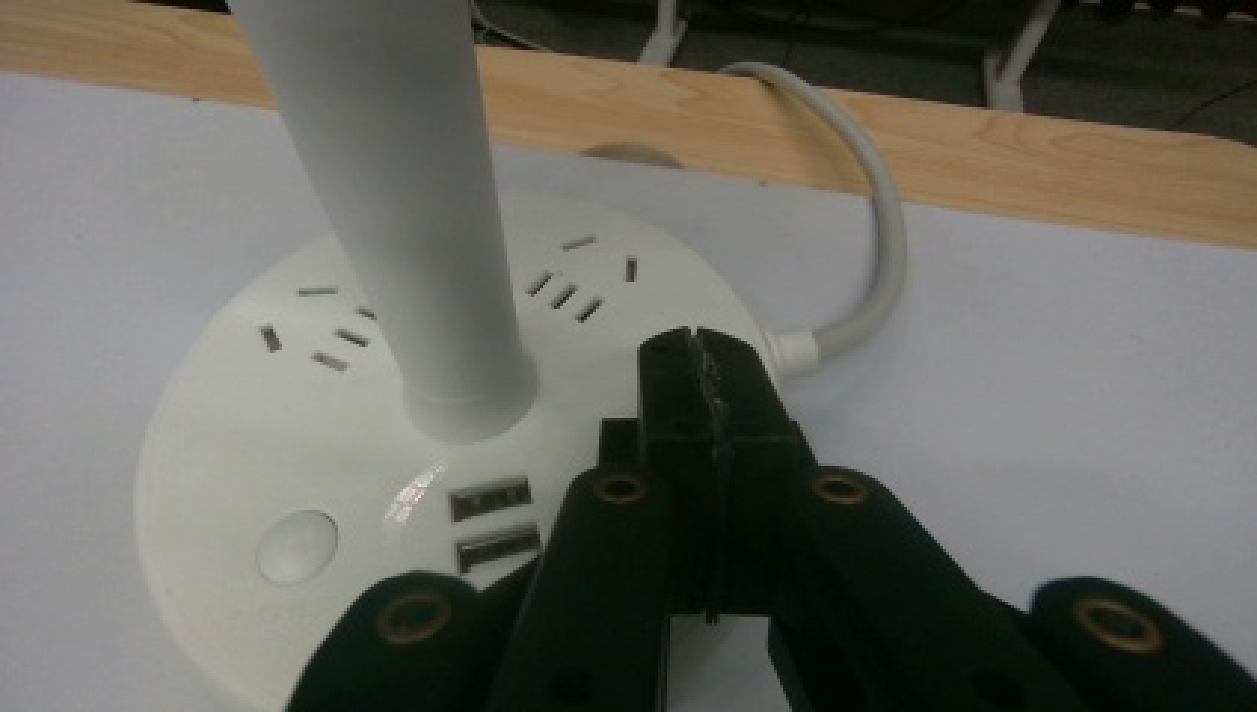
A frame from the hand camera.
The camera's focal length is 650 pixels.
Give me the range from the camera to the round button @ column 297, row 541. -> 10.2 cm
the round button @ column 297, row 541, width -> 1.2 cm
